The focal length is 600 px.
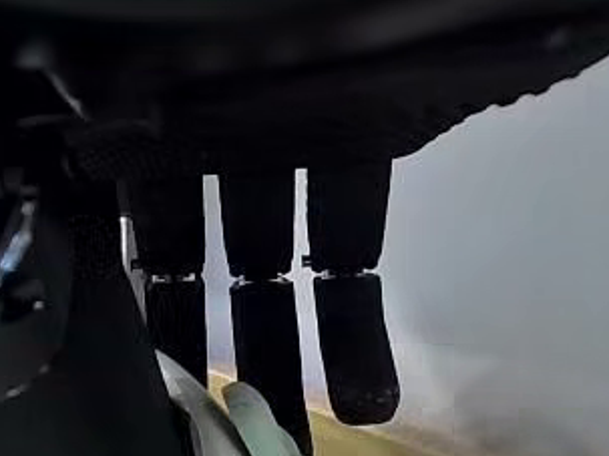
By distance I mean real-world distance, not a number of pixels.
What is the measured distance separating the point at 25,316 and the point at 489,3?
4.8 centimetres

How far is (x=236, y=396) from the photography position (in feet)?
0.37

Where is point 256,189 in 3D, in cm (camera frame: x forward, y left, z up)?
(13.7, 1.1, 0.8)

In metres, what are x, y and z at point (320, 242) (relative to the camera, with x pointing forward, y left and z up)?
(0.143, -0.003, -0.004)

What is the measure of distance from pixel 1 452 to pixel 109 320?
0.69 inches

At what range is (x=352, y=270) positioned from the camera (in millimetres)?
146

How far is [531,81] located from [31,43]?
0.05 metres

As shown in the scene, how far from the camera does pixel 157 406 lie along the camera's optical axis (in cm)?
7.0

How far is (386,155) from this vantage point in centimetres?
8.4

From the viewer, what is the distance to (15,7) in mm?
46

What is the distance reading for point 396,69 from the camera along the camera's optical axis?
0.06m

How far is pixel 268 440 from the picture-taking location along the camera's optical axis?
105mm

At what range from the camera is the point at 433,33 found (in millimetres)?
59

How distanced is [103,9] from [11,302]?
0.03 meters

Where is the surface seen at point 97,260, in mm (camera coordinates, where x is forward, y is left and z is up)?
(63, 22, -3)

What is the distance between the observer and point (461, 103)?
70 mm
